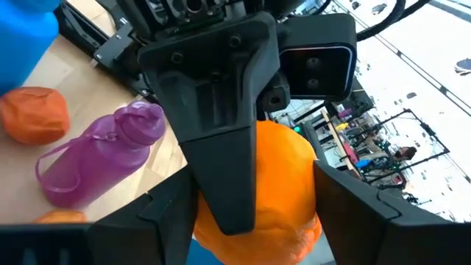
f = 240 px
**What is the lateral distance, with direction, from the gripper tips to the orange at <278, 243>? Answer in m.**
0.006 meters right

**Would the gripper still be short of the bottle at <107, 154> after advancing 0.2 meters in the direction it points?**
no

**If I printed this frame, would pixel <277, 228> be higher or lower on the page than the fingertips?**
lower

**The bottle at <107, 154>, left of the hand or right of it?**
left

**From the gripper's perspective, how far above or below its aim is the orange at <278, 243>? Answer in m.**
0.016 meters down

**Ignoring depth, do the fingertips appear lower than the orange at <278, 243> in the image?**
no

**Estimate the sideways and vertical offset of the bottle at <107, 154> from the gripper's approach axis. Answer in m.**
0.140 meters left / 0.052 meters down

